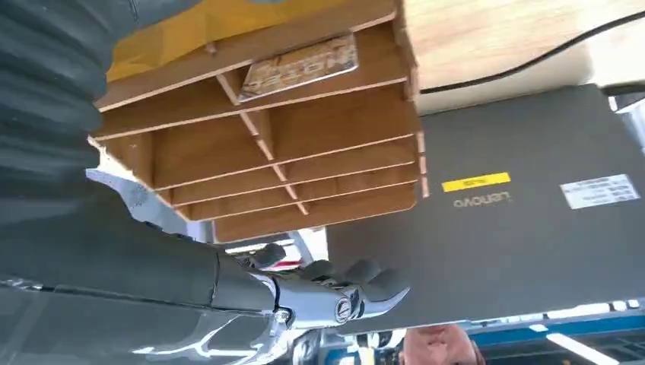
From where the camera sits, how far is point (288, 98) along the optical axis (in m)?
0.19

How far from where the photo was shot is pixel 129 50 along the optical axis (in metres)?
0.19

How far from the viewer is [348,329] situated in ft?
1.07

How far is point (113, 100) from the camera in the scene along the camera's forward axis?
188 millimetres

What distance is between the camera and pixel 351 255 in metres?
0.36

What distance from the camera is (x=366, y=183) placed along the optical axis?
25.8cm
